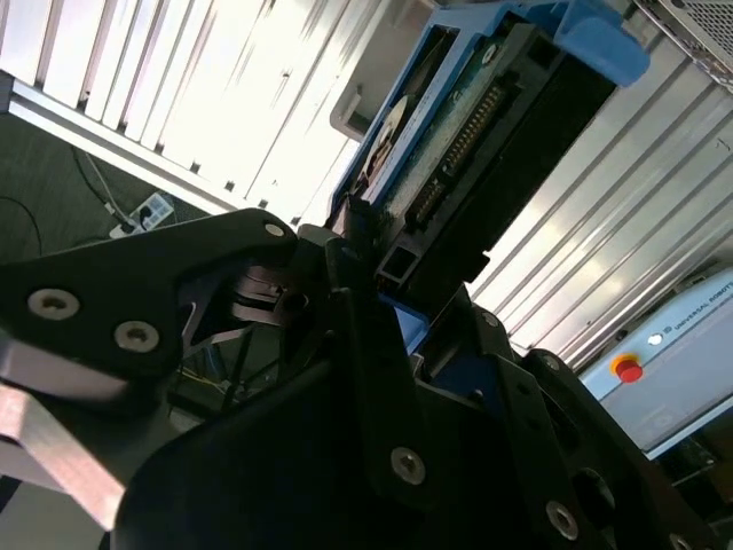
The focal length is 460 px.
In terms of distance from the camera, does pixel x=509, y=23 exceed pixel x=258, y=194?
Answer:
no
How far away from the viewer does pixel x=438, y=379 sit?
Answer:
12.6 centimeters
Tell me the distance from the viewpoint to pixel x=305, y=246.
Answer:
11.9 centimeters
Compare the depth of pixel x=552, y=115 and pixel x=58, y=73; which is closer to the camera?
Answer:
pixel x=552, y=115
